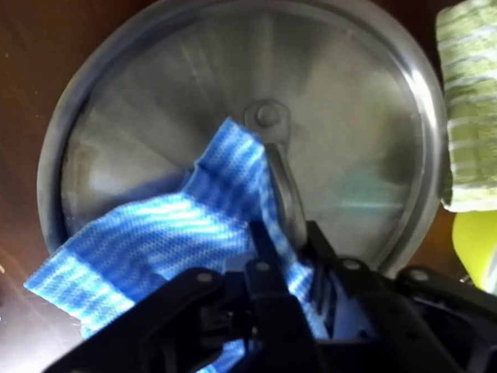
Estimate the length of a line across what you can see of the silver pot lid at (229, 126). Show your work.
Real size ≈ 19.3 cm
Edge pixels: (54, 114), (444, 142)
Size in pixels = √((444 - 54)² + (142 - 114)²) = 391 px
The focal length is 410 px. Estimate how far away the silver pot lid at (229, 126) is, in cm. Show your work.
Distance = focal length · real size / size in pixels = 410 · 19.3 / 391 = 20.2 cm
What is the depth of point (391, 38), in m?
0.19
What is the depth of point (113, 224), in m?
0.18
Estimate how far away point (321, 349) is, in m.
0.09
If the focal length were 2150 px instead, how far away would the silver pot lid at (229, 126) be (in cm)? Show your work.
Distance = focal length · real size / size in pixels = 2150 · 19.3 / 391 = 106.1 cm
